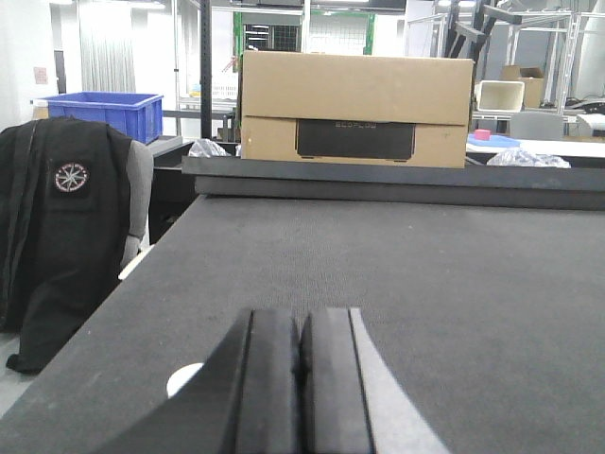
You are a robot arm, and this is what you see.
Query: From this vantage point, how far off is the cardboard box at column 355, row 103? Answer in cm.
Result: Depth: 95.0 centimetres.
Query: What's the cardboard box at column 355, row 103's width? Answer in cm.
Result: Approximately 21.7 centimetres.
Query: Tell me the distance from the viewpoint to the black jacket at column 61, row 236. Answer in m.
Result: Its depth is about 1.045 metres.
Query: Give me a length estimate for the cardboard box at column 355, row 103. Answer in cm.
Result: Somewhere around 47.0 centimetres.
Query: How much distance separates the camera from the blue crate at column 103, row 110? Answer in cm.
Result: About 150.4 centimetres.
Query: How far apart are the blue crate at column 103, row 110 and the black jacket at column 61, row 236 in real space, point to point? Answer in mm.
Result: That's roughly 601 millimetres.
